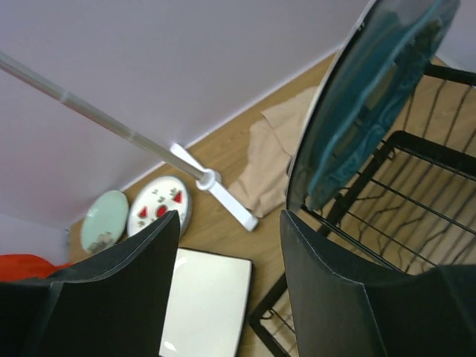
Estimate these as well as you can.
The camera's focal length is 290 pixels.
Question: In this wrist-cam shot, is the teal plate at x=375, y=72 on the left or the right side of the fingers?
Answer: right

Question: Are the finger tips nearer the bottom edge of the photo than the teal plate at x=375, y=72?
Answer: yes

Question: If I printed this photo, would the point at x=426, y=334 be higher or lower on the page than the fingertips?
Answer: lower

